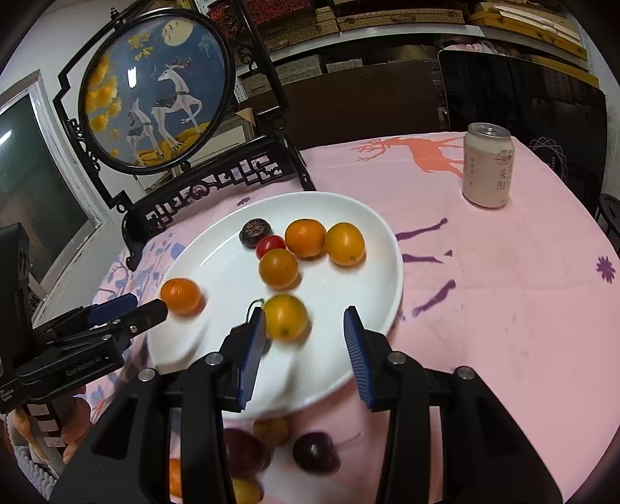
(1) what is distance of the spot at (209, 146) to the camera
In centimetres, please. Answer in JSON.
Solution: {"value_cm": 111.2}
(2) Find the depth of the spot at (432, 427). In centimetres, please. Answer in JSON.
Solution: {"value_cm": 10.3}
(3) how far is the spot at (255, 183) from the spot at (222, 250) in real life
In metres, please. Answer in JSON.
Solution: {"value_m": 0.190}
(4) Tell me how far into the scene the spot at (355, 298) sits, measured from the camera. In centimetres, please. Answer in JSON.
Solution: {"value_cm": 19.4}
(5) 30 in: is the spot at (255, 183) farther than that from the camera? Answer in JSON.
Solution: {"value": false}
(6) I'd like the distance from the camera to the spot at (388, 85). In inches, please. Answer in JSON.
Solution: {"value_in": 29.3}
